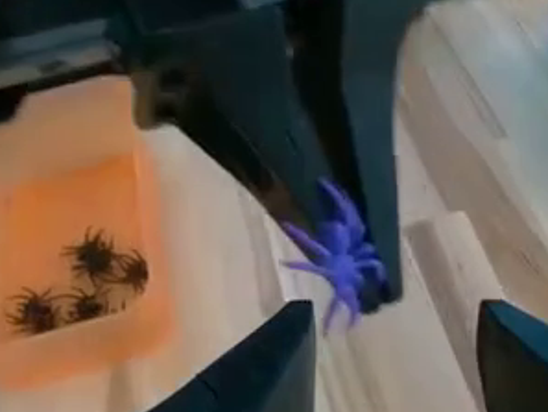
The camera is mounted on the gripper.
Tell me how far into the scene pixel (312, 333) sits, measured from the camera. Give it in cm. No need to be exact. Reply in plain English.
Looking through the camera, pixel (312, 333) is about 9 centimetres away.
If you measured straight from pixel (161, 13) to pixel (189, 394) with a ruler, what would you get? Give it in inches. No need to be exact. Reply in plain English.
Measured in 3D, the distance from pixel (161, 13) to pixel (189, 394) is 3 inches.
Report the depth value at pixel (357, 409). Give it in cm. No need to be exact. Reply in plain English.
The distance from the camera to pixel (357, 409) is 33 centimetres.
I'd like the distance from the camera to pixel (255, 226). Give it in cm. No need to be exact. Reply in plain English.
The estimated depth of pixel (255, 226) from the camera is 42 centimetres.
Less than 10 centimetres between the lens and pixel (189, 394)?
Yes
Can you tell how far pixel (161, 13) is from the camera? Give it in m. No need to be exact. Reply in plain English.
The z-distance from the camera to pixel (161, 13) is 0.13 metres.
